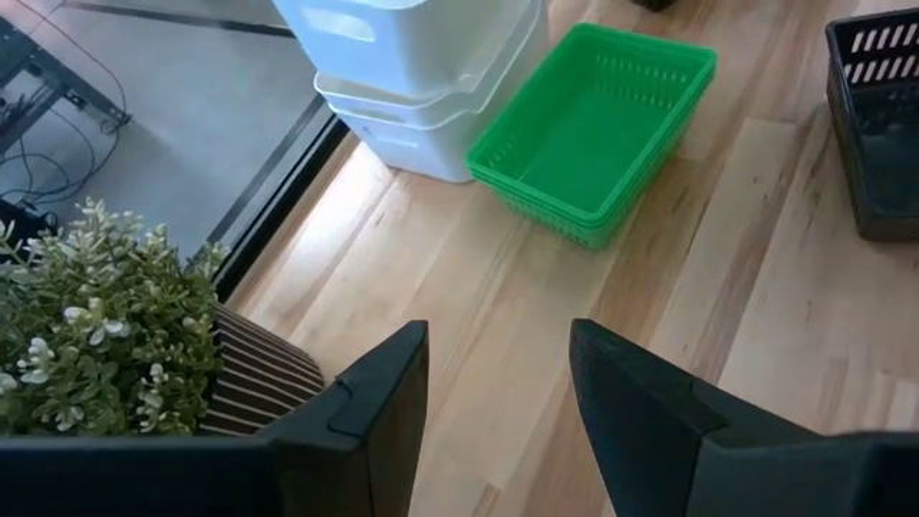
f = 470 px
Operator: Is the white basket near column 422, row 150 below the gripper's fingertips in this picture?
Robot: No.
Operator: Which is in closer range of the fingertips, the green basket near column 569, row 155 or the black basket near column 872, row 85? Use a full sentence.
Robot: Checking the green basket near column 569, row 155 against the black basket near column 872, row 85, the one nearer my gripper is the green basket.
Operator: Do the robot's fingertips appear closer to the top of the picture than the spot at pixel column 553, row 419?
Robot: Yes.
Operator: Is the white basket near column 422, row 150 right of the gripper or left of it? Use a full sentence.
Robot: To reach the white basket near column 422, row 150, the hand has to go left.
